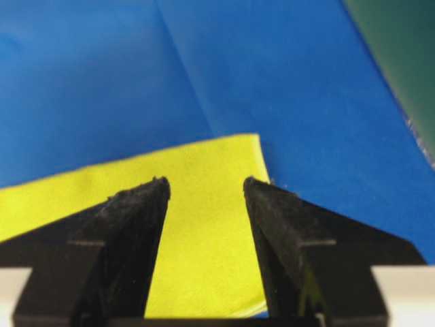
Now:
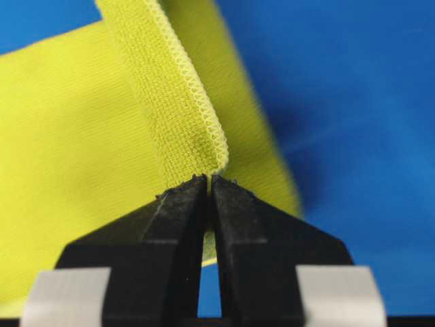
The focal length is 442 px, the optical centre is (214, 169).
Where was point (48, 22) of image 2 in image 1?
[26, 164]
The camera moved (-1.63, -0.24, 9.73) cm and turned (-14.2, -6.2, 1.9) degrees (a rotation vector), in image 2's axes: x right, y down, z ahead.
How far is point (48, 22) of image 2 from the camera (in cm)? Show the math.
Same point in image 1: (26, 164)
Lens distortion: small
With the camera's turn undone = (26, 164) rotated by (14.2, 6.2, -1.9) degrees = (74, 60)
Parallax in y = 60 - 22 = 38 px
Pixels from centre = 60 - 169 = -109 px
Depth = (focal length · move down - pixels from centre · move ahead) / parallax = (442 · (-0.24) - (-109) · 9.73) / 38 = (-106.08 - (-1060.57)) / 38 = 954.49 / 38 = 25.1 cm
